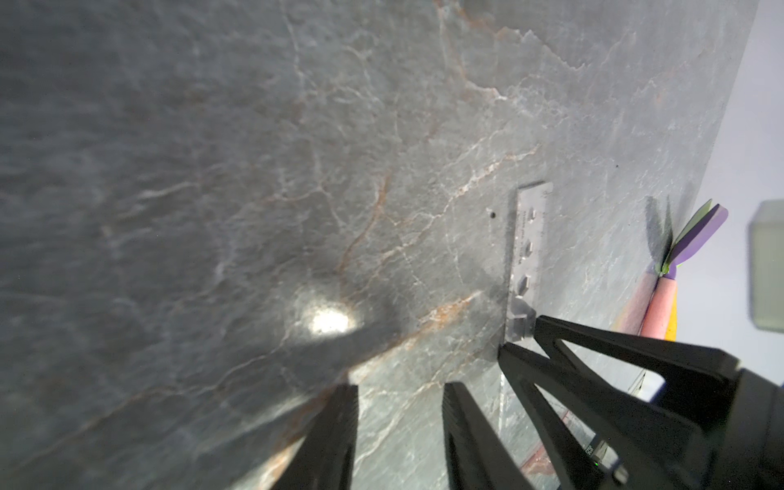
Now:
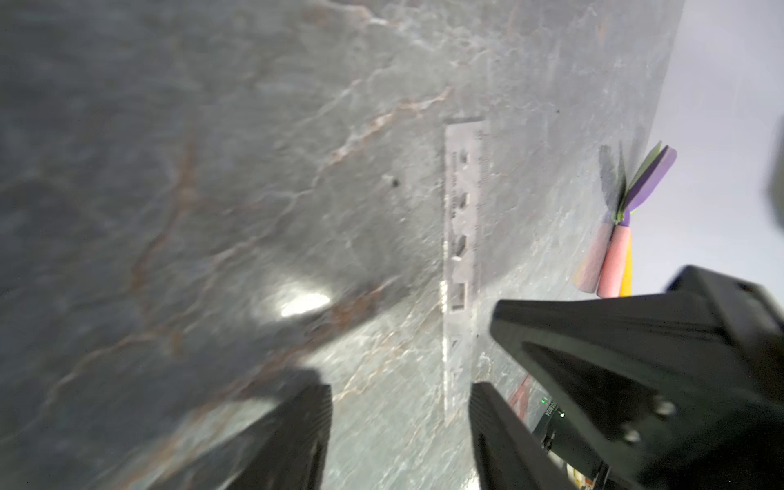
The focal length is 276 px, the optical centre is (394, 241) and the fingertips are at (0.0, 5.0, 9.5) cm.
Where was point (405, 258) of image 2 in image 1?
[489, 277]
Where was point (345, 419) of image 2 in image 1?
[427, 408]
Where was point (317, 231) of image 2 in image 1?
[440, 245]
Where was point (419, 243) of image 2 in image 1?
[500, 266]
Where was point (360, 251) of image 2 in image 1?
[462, 266]
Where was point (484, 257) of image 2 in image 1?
[544, 288]
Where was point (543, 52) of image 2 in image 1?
[610, 118]
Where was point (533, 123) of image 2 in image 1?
[596, 175]
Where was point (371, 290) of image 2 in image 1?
[463, 299]
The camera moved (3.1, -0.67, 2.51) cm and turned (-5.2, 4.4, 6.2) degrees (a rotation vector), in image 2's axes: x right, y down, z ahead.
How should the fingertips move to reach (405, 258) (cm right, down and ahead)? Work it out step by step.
Same point in image 1: (489, 277)
Lens distortion: small
Corrected for the turn = (489, 277) rotated by (5.2, -4.4, -6.2) degrees = (467, 242)
Shift in x = 467 - 405 = 62 px
Pixels from centre = 467 - 394 = 73 px
Depth = (focal length * move right - pixels from centre * move ahead) / shift = (276 * 3.1 - 73 * 2.51) / 62 = (855.6 - 183.23) / 62 = 672.37 / 62 = 10.8 cm
Right of the camera = (x - centre x) * depth / focal length = (405 - 394) * 10.8 / 276 = 0.4 cm
Down from the camera = (y - centre y) * depth / focal length = (258 - 241) * 10.8 / 276 = 0.7 cm
Offset = (right, down, depth) - fingertips = (0.4, 0.7, 10.8) - (0.0, 5.0, 9.5) = (0.4, -4.3, 1.3) cm
Would the fingertips close on that exact spot? no
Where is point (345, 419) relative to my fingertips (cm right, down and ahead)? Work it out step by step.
Same point in image 1: (427, 408)
Lens distortion: small
Corrected for the turn = (427, 408) rotated by (5.2, -4.4, -6.2) degrees = (420, 371)
Shift in x = 420 - 345 = 75 px
Pixels from centre = 420 - 394 = 26 px
Depth = (focal length * move right - pixels from centre * move ahead) / shift = (276 * 3.1 - 26 * 2.51) / 75 = (855.6 - 65.26) / 75 = 790.34 / 75 = 10.5 cm
Right of the camera: about -1.9 cm
Down from the camera: about 6.4 cm
Offset = (right, down, depth) - fingertips = (-1.9, 6.4, 10.5) - (0.0, 5.0, 9.5) = (-1.9, 1.4, 1.0) cm
Would the fingertips close on that exact spot? maybe
